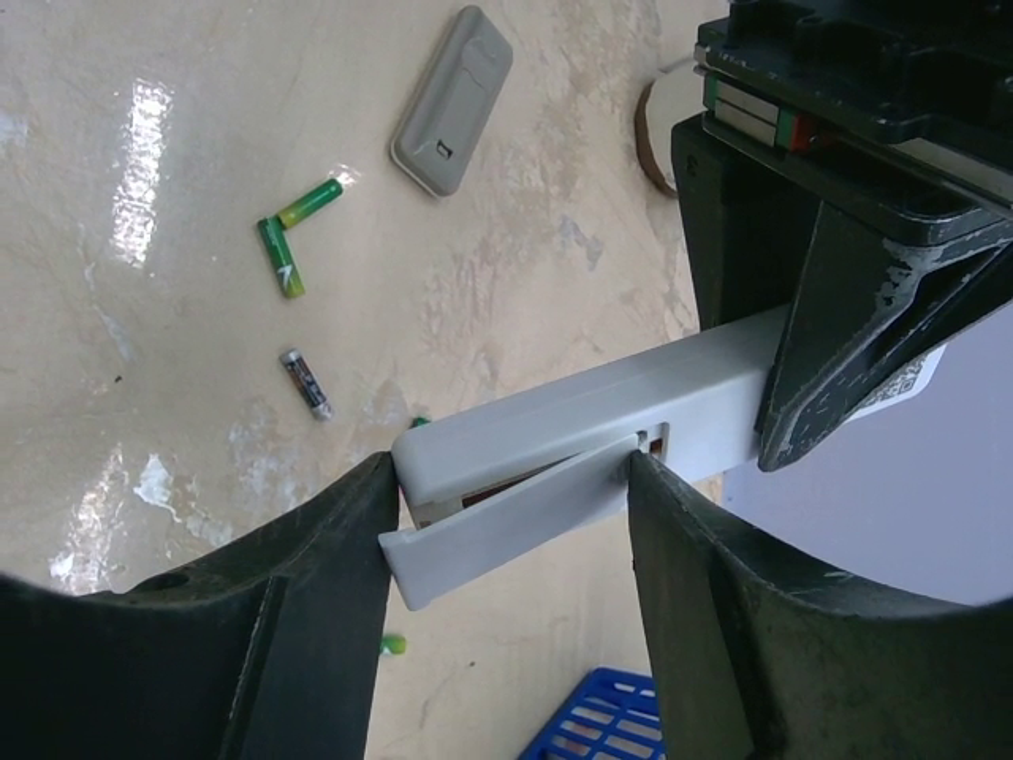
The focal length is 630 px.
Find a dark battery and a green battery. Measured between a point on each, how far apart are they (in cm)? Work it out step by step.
Dark battery: at (293, 363), depth ~ 33.2 cm
Green battery: at (328, 190), depth ~ 34.4 cm
Offset across the image ~ 9.7 cm
Depth offset = 34.4 - 33.2 = 1.2 cm
Total distance = sqrt(offset across the image**2 + depth offset**2) = sqrt(9.7**2 + 1.2**2) = 9.8 cm
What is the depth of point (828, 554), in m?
0.632
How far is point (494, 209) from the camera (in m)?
0.445
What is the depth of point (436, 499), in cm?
12.8
